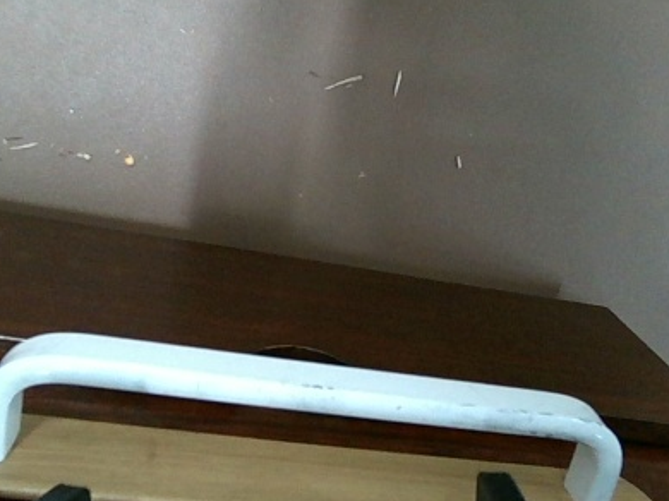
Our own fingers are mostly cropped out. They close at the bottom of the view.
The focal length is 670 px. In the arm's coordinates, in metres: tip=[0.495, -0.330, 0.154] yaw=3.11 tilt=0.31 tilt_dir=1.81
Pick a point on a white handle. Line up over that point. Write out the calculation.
White handle: at (302, 392)
Spot straight below the gripper: (274, 328)
Gap right in the image ~ 0.006 m
Gap up in the image ~ 0.024 m, after correcting for the viewing angle (in raw pixels, the point is below the landing spot)
Image right, in the arm's axes = (cos(yaw), sin(yaw)) = (cos(3.11), sin(3.11)) = (-1.000, 0.032)
Image up, in the arm's axes = (-sin(yaw), cos(yaw)) = (-0.032, -1.000)
Move = gap right * image right + gap up * image up = 0.006 * (-1.000, 0.032) + 0.024 * (-0.032, -1.000) = (-0.007, -0.024) m
New position = tip + move = (0.495, -0.330) + (-0.007, -0.024) = (0.488, -0.354) m
Distance to move = sqrt((-0.007)**2 + (-0.024)**2) = 0.025 m
Lined up already (within 0.02 m)? 0.025 >= 0.02, so no
